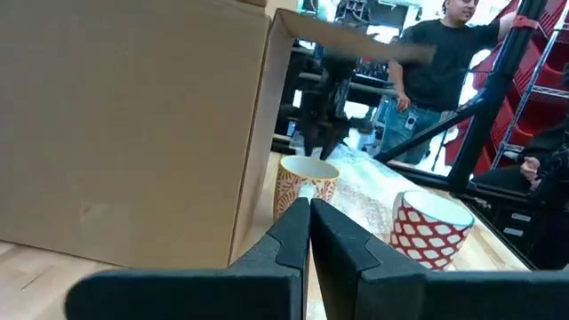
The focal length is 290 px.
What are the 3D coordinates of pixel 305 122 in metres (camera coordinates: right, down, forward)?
(0.032, -0.072, 0.507)

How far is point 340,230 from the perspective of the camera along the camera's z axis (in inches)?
3.03

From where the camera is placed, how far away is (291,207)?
3.82 inches

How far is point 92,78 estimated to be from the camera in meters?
0.21

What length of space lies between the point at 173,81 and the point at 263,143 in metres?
0.11

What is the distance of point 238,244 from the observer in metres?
0.29

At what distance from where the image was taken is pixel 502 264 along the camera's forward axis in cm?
41.4

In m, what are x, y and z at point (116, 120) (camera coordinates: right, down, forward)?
(-0.131, -0.033, 0.219)

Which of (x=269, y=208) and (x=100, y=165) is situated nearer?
(x=100, y=165)

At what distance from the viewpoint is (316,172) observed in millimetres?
376

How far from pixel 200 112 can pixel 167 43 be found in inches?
2.01

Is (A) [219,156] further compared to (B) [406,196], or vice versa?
(B) [406,196]

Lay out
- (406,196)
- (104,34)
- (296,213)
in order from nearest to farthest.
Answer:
1. (296,213)
2. (104,34)
3. (406,196)

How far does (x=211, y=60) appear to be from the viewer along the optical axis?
19.8 cm

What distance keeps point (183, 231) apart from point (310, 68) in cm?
34.2

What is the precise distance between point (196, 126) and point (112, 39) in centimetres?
8.2

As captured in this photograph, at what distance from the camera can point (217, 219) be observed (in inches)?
9.42
